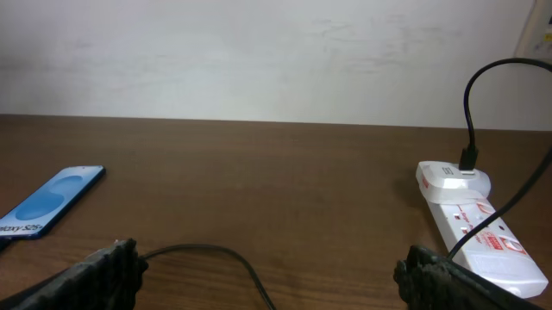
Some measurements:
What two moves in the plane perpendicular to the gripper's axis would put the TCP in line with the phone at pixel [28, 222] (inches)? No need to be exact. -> It's 12 inches to the left and 6 inches down.
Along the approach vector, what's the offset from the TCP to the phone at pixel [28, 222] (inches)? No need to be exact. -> 8 inches forward.
